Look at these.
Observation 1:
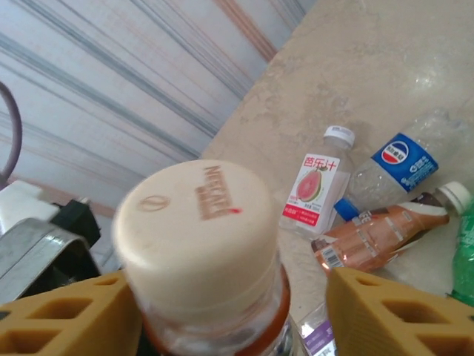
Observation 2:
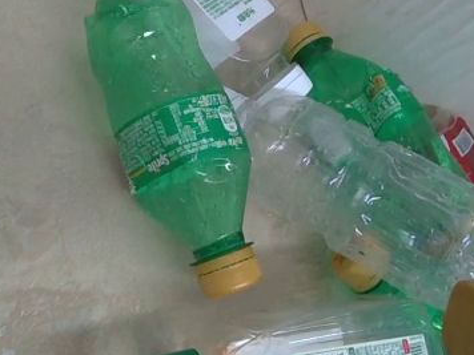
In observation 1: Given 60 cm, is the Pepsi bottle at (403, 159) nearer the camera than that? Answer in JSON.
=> {"answer": true}
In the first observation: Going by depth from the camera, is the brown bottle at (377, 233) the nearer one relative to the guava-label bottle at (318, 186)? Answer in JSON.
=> {"answer": true}
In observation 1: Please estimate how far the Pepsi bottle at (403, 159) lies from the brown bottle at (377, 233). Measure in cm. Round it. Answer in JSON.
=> {"answer_cm": 8}
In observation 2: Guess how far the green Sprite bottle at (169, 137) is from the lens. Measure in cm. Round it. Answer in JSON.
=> {"answer_cm": 23}
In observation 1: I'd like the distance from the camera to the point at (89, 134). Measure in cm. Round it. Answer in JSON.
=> {"answer_cm": 58}
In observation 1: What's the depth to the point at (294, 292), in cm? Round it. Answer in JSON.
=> {"answer_cm": 39}
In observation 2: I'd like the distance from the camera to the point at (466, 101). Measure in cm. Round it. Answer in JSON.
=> {"answer_cm": 36}
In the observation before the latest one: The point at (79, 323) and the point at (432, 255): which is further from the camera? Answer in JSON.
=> {"answer": "point at (432, 255)"}
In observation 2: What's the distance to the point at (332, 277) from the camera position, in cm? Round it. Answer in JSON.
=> {"answer_cm": 33}
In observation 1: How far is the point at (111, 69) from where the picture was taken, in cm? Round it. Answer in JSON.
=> {"answer_cm": 54}
